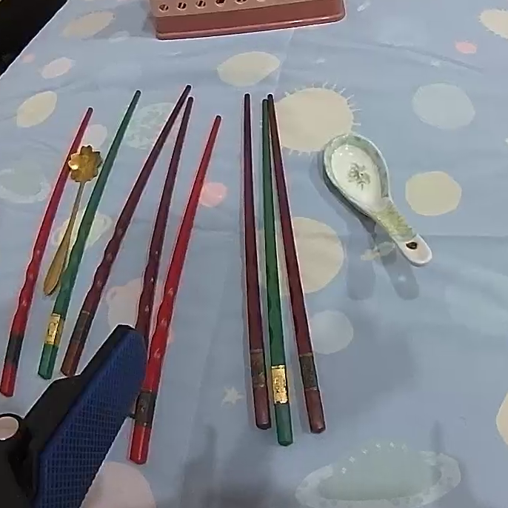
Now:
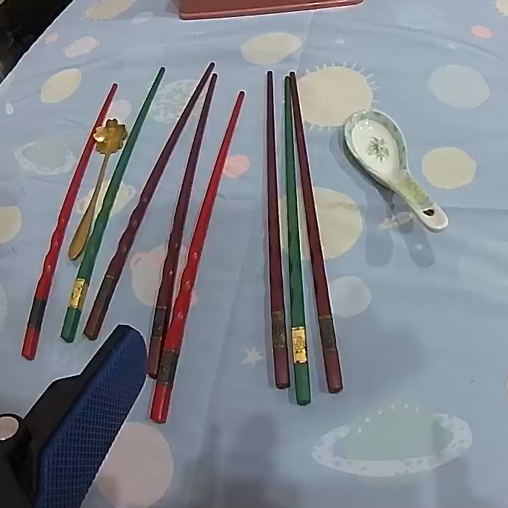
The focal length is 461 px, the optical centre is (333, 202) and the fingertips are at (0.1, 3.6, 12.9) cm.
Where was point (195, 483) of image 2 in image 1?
out of view
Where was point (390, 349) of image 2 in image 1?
[375, 385]
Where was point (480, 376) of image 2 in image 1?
[470, 412]
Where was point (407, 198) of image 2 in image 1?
[389, 229]
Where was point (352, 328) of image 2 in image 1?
[334, 365]
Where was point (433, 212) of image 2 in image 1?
[416, 246]
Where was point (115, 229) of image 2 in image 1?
[90, 262]
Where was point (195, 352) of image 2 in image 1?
[172, 393]
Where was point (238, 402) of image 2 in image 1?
[219, 443]
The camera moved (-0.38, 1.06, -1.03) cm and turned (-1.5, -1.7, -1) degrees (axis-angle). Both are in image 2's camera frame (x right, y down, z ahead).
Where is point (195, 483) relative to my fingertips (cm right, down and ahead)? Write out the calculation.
In image 1: out of view, so can't triangulate
Estimated depth ~ 18.5 cm
Right of the camera ~ -6.6 cm
Down from the camera ~ 13.6 cm
Offset = (right, down, depth) - fingertips = (-6.6, 13.6, 18.5) - (0.1, 3.6, 12.9) = (-6.7, 10.0, 5.6) cm
Between the fingers? no
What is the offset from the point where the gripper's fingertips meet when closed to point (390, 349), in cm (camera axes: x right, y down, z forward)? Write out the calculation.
In image 1: (375, 385)
Lens distortion: too large to triangulate
Estimated depth ~ 22.5 cm
Right of the camera ~ 2.9 cm
Down from the camera ~ 7.5 cm
Offset = (right, down, depth) - fingertips = (2.9, 7.5, 22.5) - (0.1, 3.6, 12.9) = (2.8, 3.9, 9.6) cm
Between the fingers? no
